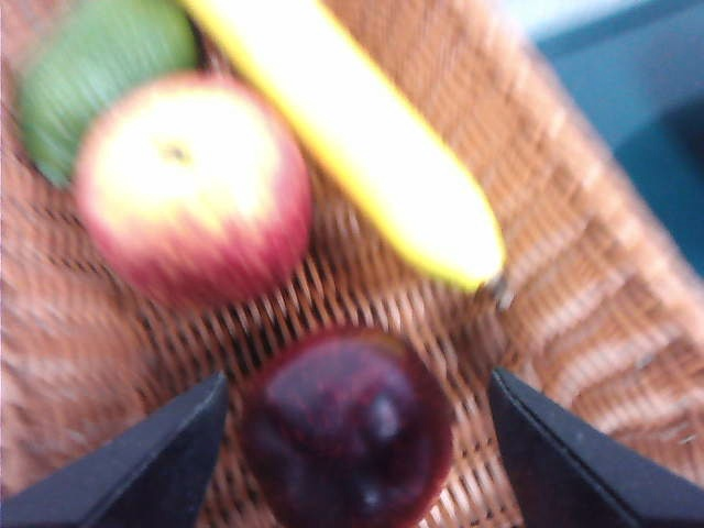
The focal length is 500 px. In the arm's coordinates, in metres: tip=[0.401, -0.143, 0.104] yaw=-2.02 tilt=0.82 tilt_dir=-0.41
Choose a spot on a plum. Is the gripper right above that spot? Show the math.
Plum: pixel (350, 428)
Spot straight below the gripper: (365, 389)
Error right in the image ~ -0.005 m
Error up in the image ~ -0.009 m
Image right, in the arm's axes = (cos(yaw), sin(yaw)) = (cos(-2.02), sin(-2.02)) = (-0.434, -0.901)
Image up, in the arm's axes = (-sin(yaw), cos(yaw)) = (0.901, -0.434)
Move = error right * image right + error up * image up = -0.005 * (-0.434, -0.901) + (-0.009) * (0.901, -0.434) = (-0.006, 0.008) m
Target = tip + move = (0.401, -0.143) + (-0.006, 0.008) = (0.395, -0.135) m
Length of the move = sqrt((-0.006)**2 + 0.008**2) = 0.010 m
Lined up (within 0.02 m)? 0.010 < 0.02, so yes
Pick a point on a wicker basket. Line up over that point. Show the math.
Wicker basket: pixel (571, 329)
Spot straight below the gripper: (365, 389)
Error right in the image ~ 0.068 m
Error up in the image ~ 0.027 m
Image right, in the arm's axes = (cos(yaw), sin(yaw)) = (cos(-2.02), sin(-2.02)) = (-0.434, -0.901)
Image up, in the arm's axes = (-sin(yaw), cos(yaw)) = (0.901, -0.434)
Move = error right * image right + error up * image up = 0.068 * (-0.434, -0.901) + 0.027 * (0.901, -0.434) = (-0.005, -0.073) m
Target = tip + move = (0.401, -0.143) + (-0.005, -0.073) = (0.396, -0.216) m
Length of the move = sqrt((-0.005)**2 + (-0.073)**2) = 0.073 m
Lined up before moving (within 0.02 m)? 0.073 >= 0.02, so no
